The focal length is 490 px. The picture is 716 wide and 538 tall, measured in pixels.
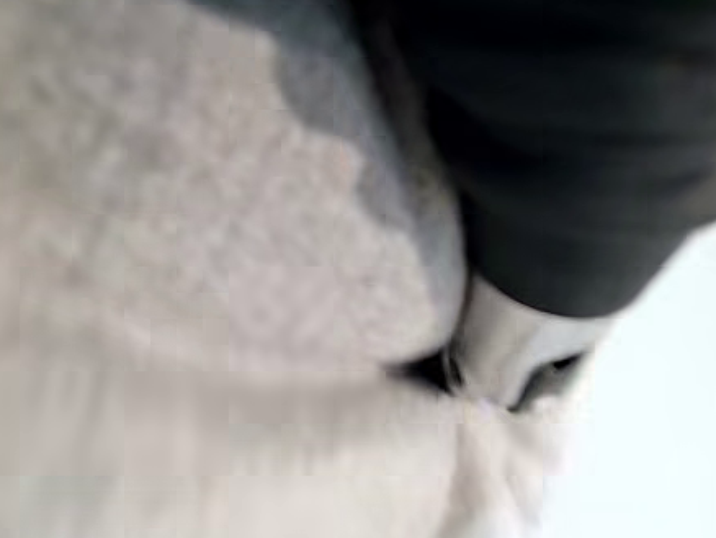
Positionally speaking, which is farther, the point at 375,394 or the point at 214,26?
the point at 375,394

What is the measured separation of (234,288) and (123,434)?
22 millimetres

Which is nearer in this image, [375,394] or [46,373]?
[46,373]

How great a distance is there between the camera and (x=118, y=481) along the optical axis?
6.0cm

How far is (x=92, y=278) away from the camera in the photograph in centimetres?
6.2

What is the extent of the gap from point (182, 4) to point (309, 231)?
32mm

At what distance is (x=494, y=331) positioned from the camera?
0.077m

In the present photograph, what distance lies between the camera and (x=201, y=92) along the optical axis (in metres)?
0.061

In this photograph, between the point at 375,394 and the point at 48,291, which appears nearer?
the point at 48,291

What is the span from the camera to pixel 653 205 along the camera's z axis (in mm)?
58

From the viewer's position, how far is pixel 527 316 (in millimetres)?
72

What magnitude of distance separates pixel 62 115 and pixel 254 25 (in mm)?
25

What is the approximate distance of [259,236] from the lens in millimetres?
66

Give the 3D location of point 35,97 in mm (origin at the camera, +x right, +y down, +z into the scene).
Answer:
(-37, -20, 56)

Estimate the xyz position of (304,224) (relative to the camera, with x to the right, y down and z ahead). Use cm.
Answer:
(-0.7, -0.6, 6.7)

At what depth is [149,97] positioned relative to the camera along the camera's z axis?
0.059m

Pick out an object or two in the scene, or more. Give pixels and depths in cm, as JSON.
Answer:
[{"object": "fuzzy grey cloth", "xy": [107, 259], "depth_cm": 6.2}]
